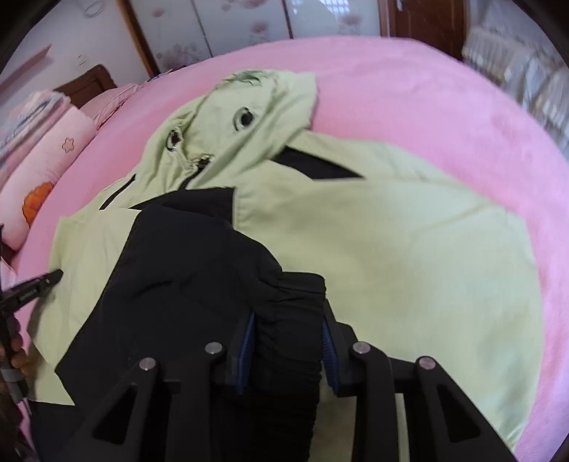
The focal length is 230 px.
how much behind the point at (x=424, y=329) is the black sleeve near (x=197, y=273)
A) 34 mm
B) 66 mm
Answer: A
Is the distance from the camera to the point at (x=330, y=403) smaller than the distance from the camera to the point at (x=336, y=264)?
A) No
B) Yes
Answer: B
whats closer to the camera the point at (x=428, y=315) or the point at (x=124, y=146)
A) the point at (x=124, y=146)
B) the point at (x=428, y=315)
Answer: B
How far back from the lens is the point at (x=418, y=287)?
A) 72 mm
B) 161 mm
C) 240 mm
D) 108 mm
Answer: D
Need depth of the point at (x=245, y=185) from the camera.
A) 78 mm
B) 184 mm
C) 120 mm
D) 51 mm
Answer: B
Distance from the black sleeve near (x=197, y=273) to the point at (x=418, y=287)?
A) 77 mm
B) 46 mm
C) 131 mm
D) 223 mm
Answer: C
